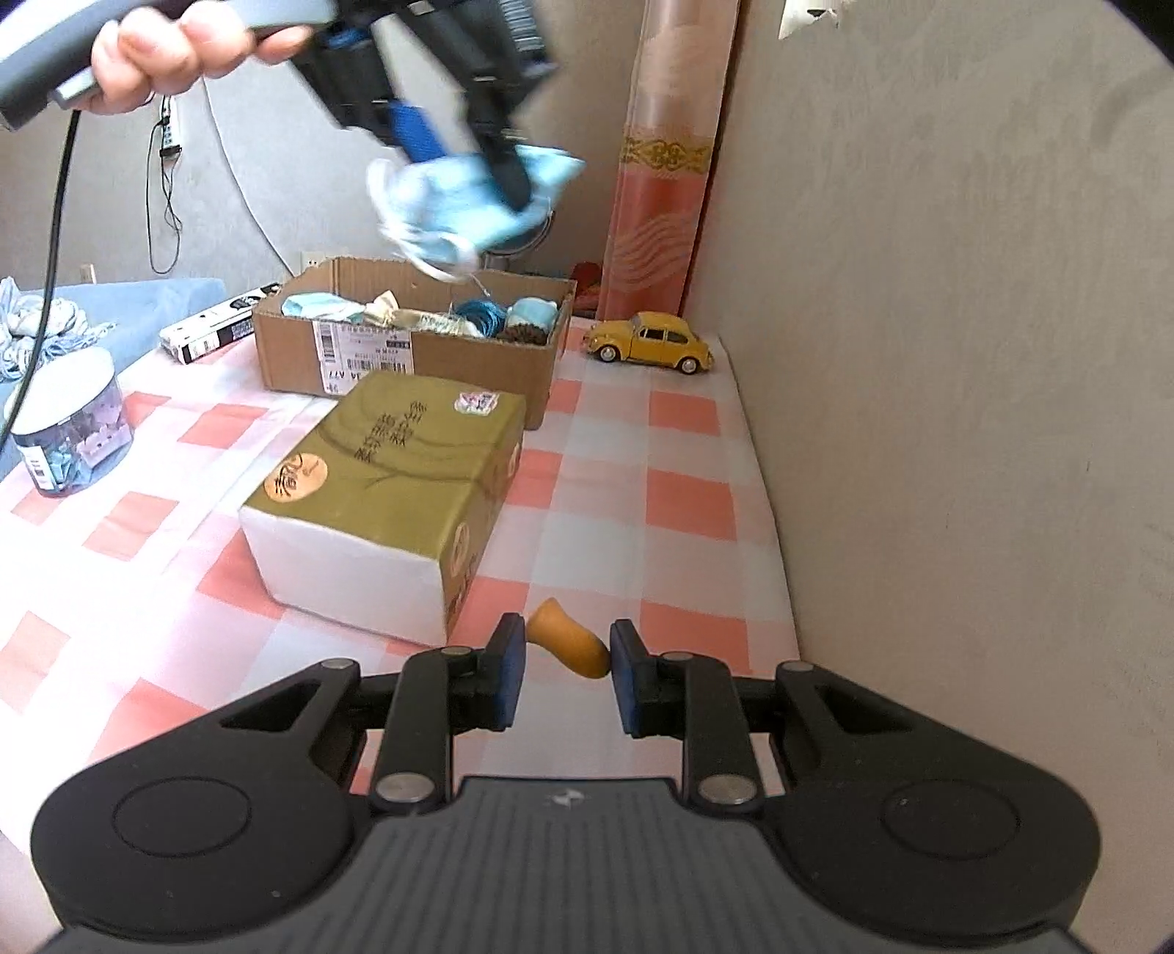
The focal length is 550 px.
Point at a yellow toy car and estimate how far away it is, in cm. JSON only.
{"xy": [650, 336], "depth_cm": 46.7}
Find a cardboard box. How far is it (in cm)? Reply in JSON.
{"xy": [368, 528], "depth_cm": 20.0}
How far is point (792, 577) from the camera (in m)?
0.293
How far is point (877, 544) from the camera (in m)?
0.210
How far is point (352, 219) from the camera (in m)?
1.212
